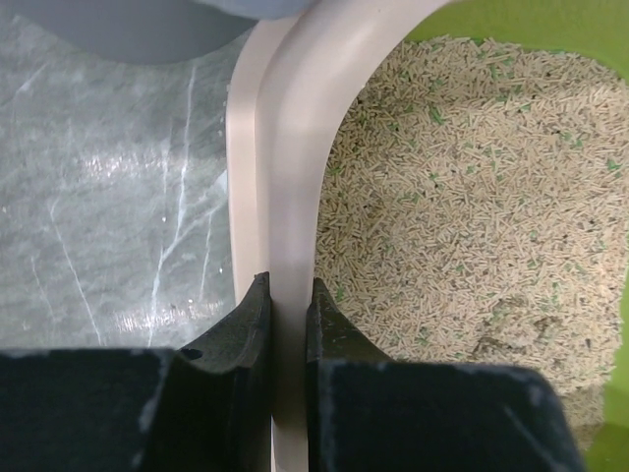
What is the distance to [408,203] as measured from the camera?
25.0 centimetres

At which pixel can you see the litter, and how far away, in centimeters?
(472, 197), 25.3 centimeters

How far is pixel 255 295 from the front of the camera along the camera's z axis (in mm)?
118

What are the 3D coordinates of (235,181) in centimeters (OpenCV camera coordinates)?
(-4.4, -3.2, 21.7)

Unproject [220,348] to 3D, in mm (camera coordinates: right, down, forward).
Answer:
(-19, 23, 79)

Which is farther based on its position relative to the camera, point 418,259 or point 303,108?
point 418,259

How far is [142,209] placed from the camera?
0.25 meters

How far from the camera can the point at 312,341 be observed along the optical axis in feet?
0.28

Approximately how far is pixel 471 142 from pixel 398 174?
0.05 m

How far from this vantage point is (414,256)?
25.5cm

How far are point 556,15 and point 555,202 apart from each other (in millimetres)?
114

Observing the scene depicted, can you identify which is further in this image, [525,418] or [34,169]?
[34,169]

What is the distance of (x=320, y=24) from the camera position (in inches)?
3.99

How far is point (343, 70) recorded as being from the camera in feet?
0.32

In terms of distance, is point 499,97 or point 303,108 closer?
point 303,108

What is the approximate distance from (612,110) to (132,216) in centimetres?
32.6

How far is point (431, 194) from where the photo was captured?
250mm

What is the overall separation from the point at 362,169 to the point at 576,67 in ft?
0.51
